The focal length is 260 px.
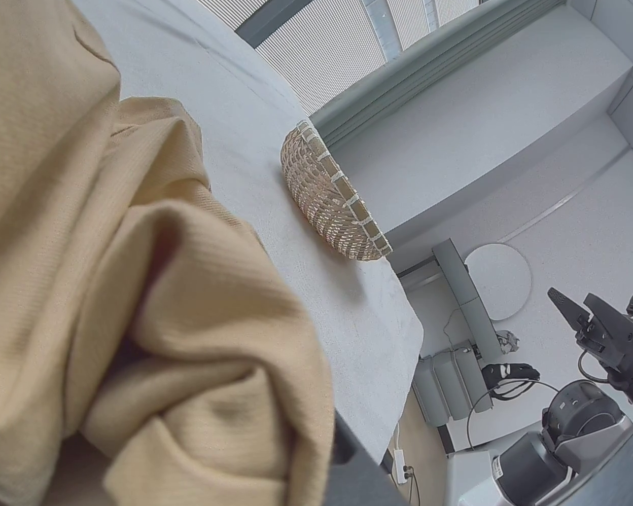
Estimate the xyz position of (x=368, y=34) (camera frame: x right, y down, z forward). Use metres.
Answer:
(0.351, -1.222, 1.203)

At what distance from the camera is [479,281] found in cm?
213.9

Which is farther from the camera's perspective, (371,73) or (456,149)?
(456,149)

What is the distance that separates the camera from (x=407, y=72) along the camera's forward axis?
144.5cm

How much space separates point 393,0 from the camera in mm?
1036

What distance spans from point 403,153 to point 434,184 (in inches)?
11.65

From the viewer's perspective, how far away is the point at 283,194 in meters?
0.378

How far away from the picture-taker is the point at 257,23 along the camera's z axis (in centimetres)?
94.8

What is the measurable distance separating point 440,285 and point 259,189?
2303 millimetres

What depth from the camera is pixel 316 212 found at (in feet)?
1.197

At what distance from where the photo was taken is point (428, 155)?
168.3 centimetres

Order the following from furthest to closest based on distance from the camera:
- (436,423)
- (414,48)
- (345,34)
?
(436,423) → (414,48) → (345,34)

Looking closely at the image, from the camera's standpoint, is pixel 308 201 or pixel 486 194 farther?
pixel 486 194

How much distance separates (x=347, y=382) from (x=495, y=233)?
7.604 feet

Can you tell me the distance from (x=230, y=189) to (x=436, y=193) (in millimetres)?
1701

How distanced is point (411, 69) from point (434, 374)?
2.212 metres

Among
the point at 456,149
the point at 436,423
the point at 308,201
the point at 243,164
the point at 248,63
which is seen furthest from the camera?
the point at 436,423

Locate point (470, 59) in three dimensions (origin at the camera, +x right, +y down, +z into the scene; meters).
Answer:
(1.191, -1.353, 1.502)

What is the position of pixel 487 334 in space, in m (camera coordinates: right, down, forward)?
(1.349, 0.649, 1.877)

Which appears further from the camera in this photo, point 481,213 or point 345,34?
point 481,213

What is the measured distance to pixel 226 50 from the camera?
1.801 feet

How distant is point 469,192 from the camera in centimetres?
175.6

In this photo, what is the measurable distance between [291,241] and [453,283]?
203.5 centimetres
